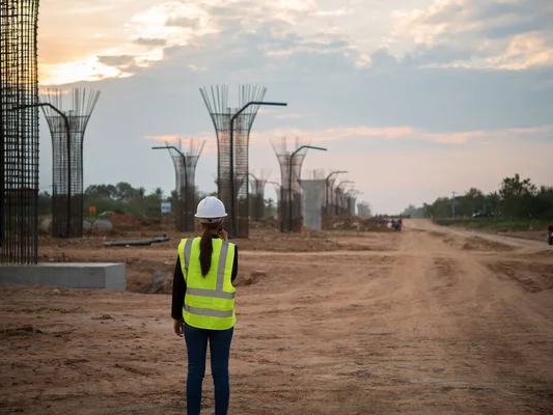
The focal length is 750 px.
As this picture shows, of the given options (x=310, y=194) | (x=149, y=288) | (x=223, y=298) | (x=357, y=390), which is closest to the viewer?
(x=223, y=298)

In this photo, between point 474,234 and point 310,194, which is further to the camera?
point 310,194

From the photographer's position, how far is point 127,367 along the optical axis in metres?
7.04

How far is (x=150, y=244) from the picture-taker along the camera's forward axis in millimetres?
27238

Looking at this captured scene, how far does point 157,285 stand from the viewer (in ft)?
53.9

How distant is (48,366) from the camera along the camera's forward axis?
6.97m

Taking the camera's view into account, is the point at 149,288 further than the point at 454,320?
Yes

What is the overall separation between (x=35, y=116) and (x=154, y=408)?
9.33 metres

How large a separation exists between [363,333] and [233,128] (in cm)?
1878

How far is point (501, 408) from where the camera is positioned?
18.2ft

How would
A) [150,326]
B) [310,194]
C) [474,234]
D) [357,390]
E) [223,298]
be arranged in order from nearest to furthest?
[223,298] → [357,390] → [150,326] → [474,234] → [310,194]

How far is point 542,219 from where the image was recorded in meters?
62.2

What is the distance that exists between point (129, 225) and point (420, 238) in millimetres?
18239

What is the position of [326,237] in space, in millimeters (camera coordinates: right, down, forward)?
(2723, 1617, 40998)

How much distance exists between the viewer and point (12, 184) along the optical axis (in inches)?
538

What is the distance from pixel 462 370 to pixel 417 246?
24.7 meters

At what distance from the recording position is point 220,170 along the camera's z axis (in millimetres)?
28173

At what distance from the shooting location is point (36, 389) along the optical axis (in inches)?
241

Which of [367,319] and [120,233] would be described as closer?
[367,319]

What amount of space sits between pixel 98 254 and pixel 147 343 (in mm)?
12553

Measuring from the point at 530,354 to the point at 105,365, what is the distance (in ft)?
14.3

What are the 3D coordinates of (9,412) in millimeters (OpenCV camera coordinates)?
(-1932, 1485, 5435)

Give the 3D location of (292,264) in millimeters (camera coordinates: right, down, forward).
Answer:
(406, 1474, 19547)
